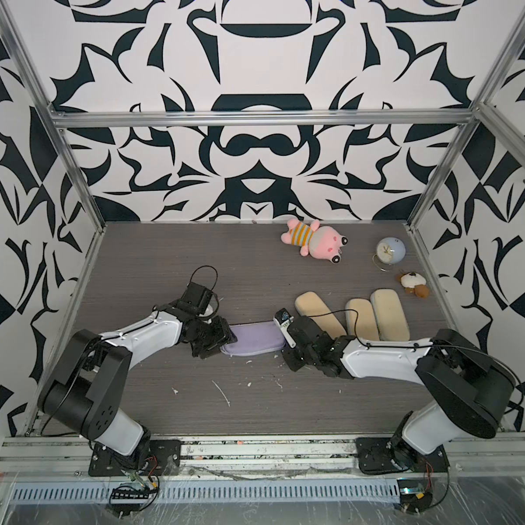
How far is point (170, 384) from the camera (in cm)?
85.0
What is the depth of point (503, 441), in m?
0.785
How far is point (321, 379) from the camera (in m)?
0.870
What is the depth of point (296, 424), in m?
0.806
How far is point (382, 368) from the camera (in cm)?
57.0
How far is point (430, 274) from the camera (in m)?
1.141
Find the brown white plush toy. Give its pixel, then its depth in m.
(413, 283), 1.035 m
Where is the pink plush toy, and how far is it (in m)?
(324, 242), 1.091 m
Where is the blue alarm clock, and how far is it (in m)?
(391, 250), 1.045 m
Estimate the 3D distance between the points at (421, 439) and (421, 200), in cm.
83.5
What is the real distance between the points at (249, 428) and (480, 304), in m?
0.729
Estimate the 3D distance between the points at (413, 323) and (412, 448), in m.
0.432
